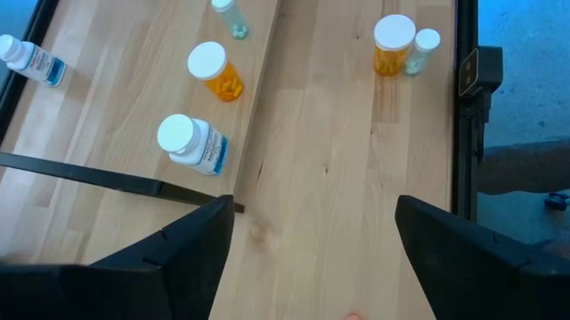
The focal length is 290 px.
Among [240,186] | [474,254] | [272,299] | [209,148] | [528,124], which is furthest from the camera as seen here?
[528,124]

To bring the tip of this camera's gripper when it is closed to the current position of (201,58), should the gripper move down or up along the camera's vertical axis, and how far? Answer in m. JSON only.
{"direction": "up", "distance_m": 0.135}

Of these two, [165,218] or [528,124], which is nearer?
[165,218]

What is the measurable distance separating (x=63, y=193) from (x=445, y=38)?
0.61m

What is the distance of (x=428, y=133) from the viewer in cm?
35.8

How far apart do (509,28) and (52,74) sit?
5.137 ft

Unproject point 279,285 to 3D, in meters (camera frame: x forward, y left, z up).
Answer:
(0.347, 0.010, -0.149)

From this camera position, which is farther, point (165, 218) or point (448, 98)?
point (165, 218)

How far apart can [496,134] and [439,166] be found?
0.98 meters

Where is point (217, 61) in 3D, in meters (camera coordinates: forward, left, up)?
(0.313, 0.076, 0.110)

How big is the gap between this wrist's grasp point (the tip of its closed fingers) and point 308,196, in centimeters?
26.0

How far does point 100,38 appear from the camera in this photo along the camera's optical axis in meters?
0.52

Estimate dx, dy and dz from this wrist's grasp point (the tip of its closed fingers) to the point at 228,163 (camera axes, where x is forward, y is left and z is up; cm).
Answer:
(24.2, 8.2, 1.9)

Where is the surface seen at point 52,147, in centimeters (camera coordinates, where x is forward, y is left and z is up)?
(47.5, 39.2, 2.6)

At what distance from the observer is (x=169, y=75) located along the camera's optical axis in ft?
1.33

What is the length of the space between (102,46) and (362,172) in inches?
19.68

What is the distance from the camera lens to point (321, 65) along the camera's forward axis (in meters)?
0.41

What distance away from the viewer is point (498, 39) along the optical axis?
1.19 m

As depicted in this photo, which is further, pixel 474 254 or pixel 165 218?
pixel 165 218

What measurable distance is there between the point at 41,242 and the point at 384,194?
1.656 feet

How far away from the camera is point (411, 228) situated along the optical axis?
0.314 feet

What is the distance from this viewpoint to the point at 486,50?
311 millimetres

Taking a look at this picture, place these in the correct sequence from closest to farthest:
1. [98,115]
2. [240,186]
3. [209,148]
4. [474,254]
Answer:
1. [474,254]
2. [209,148]
3. [240,186]
4. [98,115]

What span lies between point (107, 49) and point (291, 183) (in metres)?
0.42

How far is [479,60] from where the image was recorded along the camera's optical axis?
0.31m

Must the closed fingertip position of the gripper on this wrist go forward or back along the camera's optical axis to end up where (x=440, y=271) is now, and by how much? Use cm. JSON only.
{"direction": "back", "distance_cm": 3.0}

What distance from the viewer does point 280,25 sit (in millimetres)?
443
